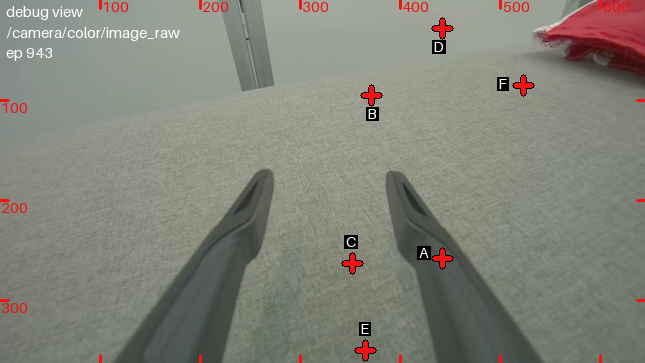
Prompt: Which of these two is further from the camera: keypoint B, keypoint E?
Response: keypoint B

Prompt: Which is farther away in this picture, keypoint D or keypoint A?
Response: keypoint D

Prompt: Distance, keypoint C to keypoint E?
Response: 3.2 centimeters

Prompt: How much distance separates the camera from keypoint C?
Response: 11.7 centimeters

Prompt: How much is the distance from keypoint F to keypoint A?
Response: 25.2 centimeters

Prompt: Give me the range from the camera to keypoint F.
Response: 24.1 centimeters

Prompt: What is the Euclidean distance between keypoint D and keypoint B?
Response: 60.9 centimeters

